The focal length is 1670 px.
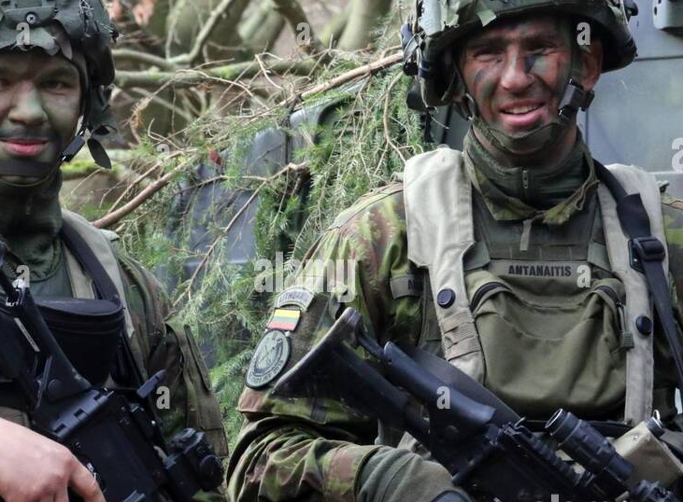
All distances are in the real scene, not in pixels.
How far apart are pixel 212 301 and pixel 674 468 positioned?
2285 millimetres

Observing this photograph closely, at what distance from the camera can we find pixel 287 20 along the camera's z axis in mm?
9008

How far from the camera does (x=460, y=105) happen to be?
3915mm

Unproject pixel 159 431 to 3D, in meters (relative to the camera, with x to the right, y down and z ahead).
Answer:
(-0.38, 0.37, 3.45)

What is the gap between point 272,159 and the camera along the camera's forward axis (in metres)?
5.65

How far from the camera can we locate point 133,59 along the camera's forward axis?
8864mm

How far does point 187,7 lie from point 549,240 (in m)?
6.37

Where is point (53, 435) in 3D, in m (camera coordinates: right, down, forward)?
(-0.57, 0.36, 3.29)

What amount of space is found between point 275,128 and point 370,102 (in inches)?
15.2

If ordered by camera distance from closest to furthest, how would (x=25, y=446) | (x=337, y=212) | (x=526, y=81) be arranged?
1. (x=25, y=446)
2. (x=526, y=81)
3. (x=337, y=212)

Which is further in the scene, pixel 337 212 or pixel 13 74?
pixel 337 212

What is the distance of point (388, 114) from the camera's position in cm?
545

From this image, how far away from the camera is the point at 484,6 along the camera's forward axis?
3721 millimetres

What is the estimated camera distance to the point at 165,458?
3433 millimetres

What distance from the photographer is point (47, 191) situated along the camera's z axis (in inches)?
142

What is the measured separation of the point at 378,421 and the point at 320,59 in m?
3.03

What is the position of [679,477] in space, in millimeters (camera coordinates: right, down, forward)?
(712, 477, 3523)

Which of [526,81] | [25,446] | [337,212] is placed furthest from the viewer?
[337,212]

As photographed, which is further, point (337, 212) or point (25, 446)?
point (337, 212)

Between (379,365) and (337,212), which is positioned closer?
(379,365)

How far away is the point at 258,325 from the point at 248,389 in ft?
5.45

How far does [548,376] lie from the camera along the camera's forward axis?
11.6 ft

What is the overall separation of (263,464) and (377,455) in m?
0.27
